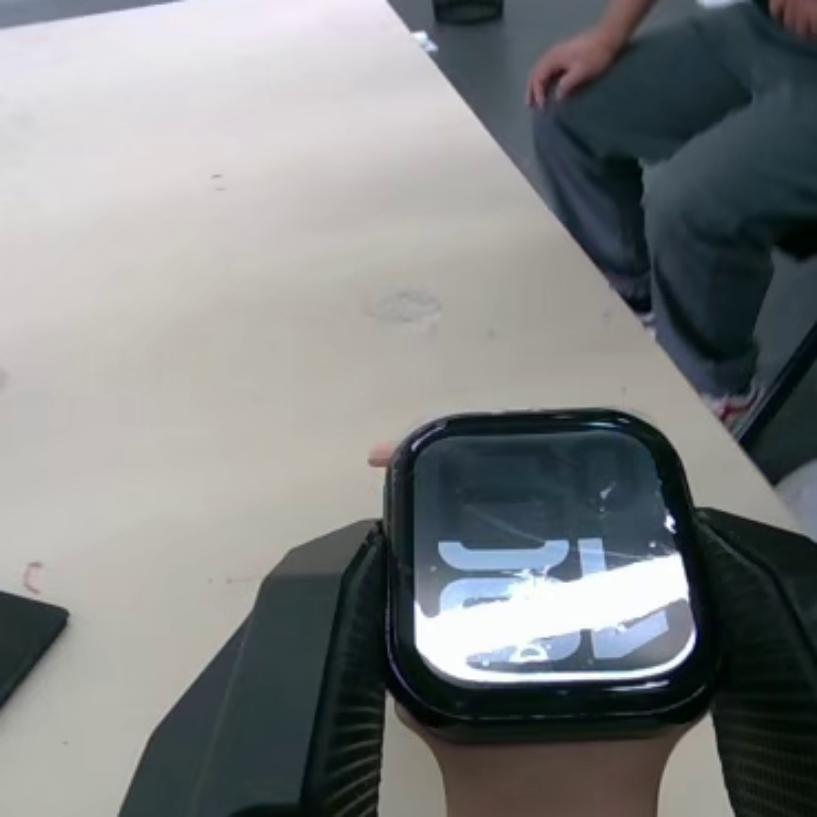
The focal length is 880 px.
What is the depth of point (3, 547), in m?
0.239
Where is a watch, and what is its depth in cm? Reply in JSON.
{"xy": [550, 634], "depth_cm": 8.7}
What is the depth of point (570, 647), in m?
0.086
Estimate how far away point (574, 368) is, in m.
0.281
